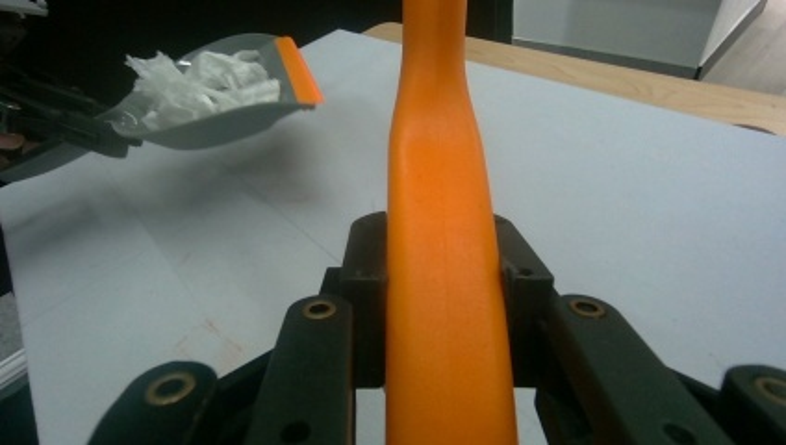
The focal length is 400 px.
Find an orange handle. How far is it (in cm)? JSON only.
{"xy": [449, 392], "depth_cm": 6.8}
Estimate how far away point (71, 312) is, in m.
0.301
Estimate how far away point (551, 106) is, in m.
0.388
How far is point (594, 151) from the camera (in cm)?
33.1
